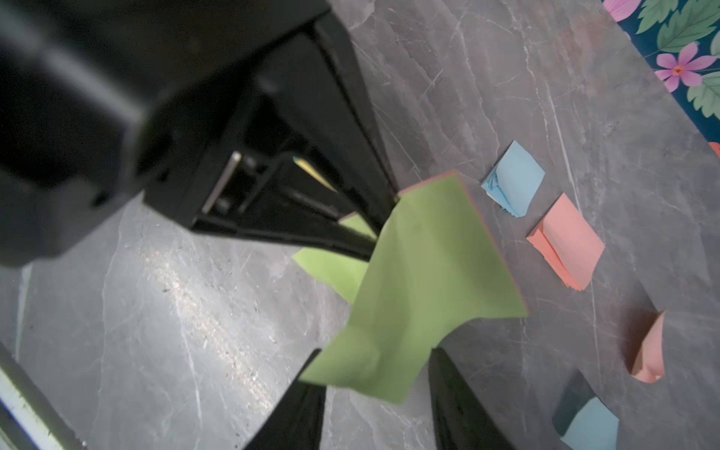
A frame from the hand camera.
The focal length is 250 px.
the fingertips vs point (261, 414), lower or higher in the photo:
higher
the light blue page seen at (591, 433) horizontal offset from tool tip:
8.5 inches right
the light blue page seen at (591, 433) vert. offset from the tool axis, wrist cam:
7.9 inches down
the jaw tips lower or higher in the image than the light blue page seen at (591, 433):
higher
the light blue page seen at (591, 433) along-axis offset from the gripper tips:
2.9 inches
